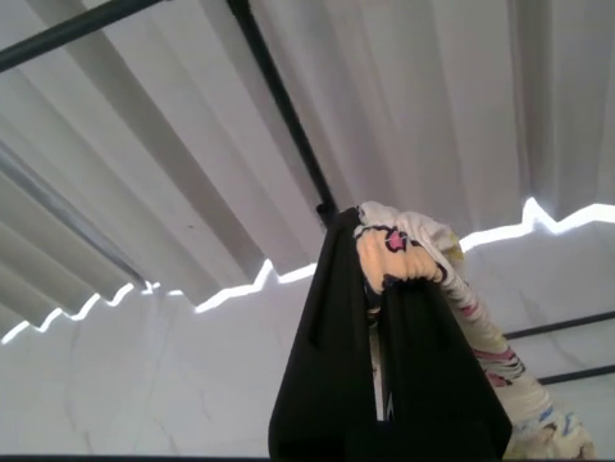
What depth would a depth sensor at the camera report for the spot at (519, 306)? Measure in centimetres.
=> 118.8
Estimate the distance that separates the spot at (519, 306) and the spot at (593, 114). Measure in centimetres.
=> 55.6
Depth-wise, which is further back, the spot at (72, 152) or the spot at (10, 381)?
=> spot at (10, 381)
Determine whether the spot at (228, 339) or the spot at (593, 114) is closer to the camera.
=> spot at (593, 114)
